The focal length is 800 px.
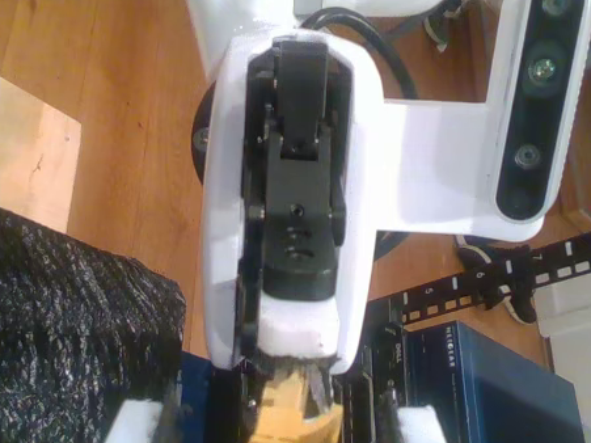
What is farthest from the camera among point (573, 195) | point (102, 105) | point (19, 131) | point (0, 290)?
point (573, 195)

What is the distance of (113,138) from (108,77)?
16.9 cm

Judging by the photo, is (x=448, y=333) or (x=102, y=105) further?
(x=102, y=105)

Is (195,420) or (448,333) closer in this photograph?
(448,333)

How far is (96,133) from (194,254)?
1.320ft

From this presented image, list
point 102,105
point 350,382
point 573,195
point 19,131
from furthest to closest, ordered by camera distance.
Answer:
point 573,195 → point 102,105 → point 19,131 → point 350,382

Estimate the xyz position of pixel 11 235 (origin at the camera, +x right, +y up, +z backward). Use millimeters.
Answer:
(-207, -10, -580)

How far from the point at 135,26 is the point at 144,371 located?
1.722 metres

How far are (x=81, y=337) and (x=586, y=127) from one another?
11.369ft

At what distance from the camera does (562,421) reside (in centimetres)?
69.6

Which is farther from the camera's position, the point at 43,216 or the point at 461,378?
the point at 43,216

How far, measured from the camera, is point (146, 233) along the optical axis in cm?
197.8

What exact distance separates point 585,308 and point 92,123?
2.003 metres

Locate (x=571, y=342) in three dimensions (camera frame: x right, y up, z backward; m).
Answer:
(1.037, -0.456, -3.018)

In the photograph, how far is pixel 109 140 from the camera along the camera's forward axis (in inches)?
77.75

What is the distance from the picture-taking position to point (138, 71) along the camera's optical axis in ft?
7.035

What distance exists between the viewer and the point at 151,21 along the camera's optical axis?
7.426 feet

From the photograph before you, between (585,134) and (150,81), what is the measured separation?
2.243 meters

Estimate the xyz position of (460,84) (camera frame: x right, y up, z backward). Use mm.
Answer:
(779, 646, -3816)

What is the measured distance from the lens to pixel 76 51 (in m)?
1.992

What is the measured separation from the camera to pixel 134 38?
2182 mm

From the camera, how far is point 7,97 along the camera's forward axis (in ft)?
2.438

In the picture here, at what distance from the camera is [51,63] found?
75.43 inches
